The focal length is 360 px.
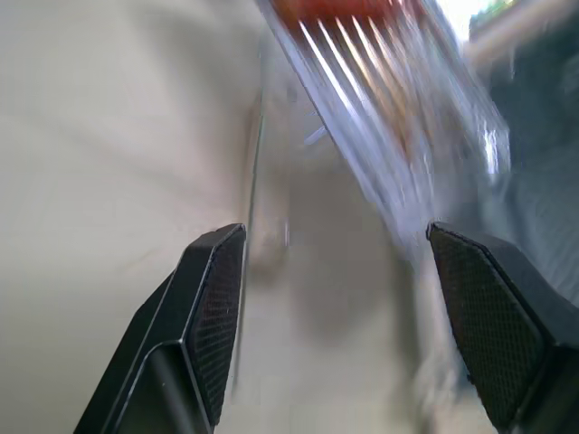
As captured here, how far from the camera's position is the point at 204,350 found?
66 mm

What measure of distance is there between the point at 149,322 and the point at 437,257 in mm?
74

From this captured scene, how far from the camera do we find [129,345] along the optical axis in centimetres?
5.8

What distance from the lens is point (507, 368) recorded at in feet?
0.21

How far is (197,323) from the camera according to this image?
6.4cm

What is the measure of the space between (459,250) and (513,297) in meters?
0.02

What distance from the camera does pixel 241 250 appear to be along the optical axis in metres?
0.10

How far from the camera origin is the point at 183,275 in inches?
2.76

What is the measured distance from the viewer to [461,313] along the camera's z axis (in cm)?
8.1

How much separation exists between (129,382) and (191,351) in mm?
11

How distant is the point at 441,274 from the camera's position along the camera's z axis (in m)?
0.10

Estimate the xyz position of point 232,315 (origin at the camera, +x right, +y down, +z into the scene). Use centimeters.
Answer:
(-1.2, 2.3, 8.3)

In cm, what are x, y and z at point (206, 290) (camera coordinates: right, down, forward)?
(-1.5, 1.4, 6.9)

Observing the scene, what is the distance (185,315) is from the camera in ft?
0.20

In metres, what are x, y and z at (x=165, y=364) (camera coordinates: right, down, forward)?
(-0.020, 0.025, 0.059)
